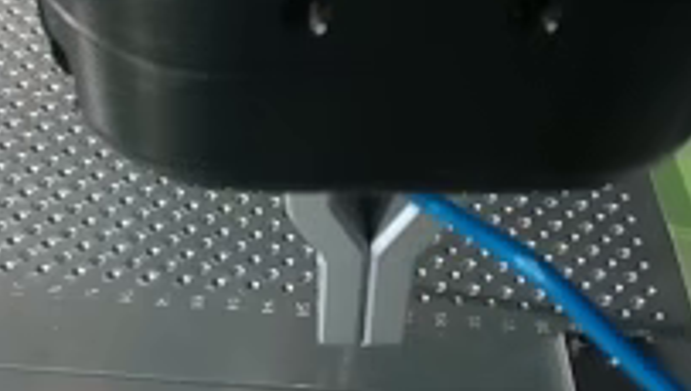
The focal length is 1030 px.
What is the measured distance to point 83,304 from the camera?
0.562 meters

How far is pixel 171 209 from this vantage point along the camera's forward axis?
0.625 meters

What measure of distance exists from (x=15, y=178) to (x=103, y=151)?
0.059 metres

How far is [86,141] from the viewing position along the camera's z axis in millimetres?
659

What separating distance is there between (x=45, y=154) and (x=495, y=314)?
0.293 metres

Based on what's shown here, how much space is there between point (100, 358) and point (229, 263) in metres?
0.100

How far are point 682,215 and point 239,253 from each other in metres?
0.292

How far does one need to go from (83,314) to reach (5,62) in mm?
229

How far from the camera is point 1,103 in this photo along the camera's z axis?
0.670m

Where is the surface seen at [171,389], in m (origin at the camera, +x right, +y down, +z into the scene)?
(-0.090, 0.101, 0.530)

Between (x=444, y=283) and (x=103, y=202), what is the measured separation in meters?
0.210

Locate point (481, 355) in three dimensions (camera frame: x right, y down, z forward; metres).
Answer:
(0.076, 0.090, 0.579)

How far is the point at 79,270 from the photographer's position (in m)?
0.579

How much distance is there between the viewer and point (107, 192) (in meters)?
0.626

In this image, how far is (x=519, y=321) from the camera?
601 mm

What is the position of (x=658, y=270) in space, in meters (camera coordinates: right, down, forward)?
(0.192, 0.047, 0.647)

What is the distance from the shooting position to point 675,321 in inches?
24.38

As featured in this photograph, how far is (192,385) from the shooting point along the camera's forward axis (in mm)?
535
